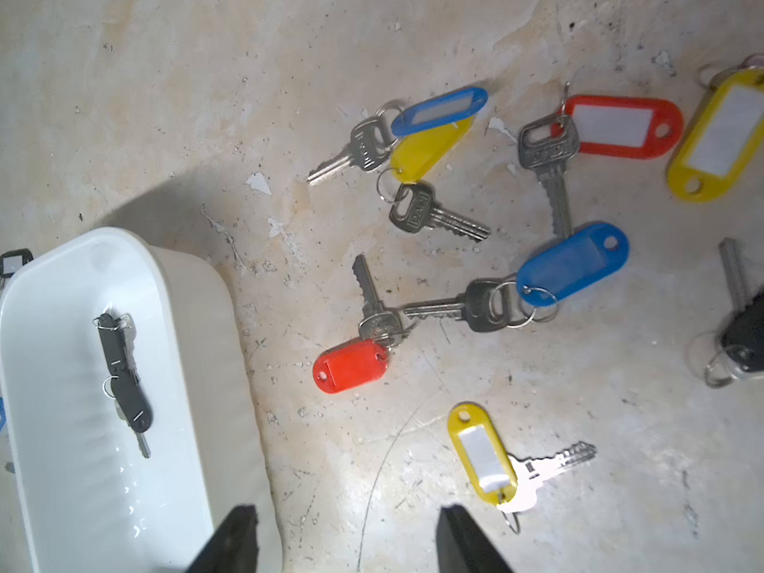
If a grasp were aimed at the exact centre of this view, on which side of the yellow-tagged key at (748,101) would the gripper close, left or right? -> Left.
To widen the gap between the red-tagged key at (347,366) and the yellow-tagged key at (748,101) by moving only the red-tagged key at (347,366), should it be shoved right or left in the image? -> Left.
